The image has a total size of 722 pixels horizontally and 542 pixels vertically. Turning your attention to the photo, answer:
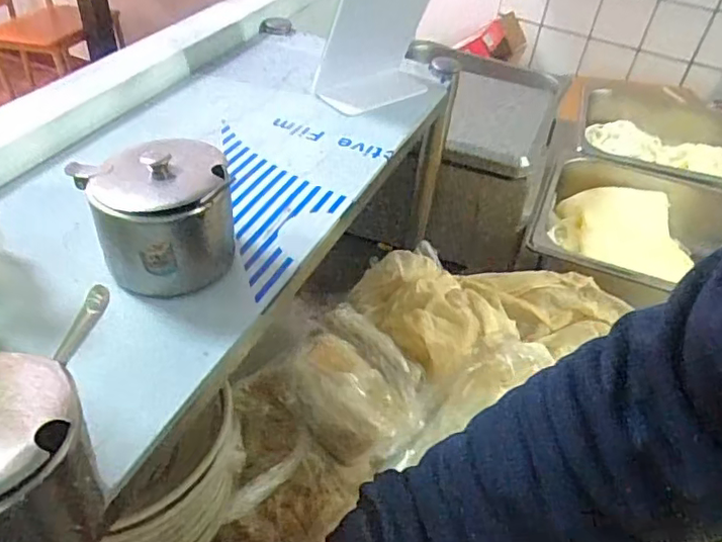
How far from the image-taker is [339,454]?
0.552m

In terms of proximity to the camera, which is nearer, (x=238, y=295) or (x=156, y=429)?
(x=156, y=429)

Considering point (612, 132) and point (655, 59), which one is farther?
point (655, 59)

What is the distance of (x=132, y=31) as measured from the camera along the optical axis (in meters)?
2.452

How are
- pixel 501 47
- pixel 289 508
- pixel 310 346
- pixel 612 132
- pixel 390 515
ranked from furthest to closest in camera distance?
pixel 501 47
pixel 612 132
pixel 310 346
pixel 289 508
pixel 390 515

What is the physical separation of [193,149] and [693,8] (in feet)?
5.443

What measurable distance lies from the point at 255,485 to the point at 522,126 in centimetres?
56.1

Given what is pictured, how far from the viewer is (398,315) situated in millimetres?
670

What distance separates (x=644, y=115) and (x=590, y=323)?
57.1cm

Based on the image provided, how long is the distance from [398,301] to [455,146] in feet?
0.673

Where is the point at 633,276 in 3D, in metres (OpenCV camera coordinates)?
(0.324, 0.007, 0.724)

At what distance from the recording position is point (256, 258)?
0.423 m

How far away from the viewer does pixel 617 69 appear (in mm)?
1723

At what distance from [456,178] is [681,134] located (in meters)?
0.549

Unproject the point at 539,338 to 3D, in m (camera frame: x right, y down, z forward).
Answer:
(0.212, 0.080, 0.726)

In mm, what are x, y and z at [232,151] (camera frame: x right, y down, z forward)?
(-111, -103, 525)

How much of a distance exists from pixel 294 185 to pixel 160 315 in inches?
6.58

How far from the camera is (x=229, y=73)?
623 millimetres

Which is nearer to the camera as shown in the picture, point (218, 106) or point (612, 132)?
point (218, 106)

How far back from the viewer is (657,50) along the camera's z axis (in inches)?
65.78

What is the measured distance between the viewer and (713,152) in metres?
1.046

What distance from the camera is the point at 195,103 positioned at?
563 mm

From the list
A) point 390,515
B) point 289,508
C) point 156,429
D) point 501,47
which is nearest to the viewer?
point 156,429
